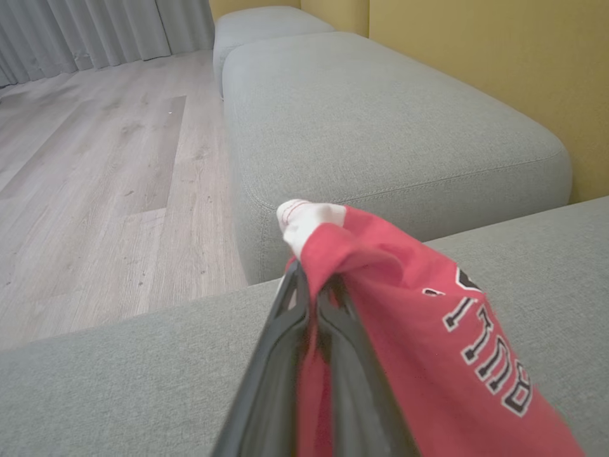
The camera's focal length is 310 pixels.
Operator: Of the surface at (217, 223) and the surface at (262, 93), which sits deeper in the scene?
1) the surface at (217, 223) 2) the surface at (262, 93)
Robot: 1
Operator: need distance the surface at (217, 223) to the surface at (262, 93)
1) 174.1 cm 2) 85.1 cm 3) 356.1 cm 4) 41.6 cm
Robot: 4
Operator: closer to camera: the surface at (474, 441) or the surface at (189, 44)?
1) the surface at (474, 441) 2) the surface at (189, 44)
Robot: 1
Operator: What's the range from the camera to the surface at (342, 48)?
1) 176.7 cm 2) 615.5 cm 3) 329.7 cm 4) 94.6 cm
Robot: 4
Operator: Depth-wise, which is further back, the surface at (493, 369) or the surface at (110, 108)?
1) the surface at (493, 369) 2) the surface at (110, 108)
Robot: 2
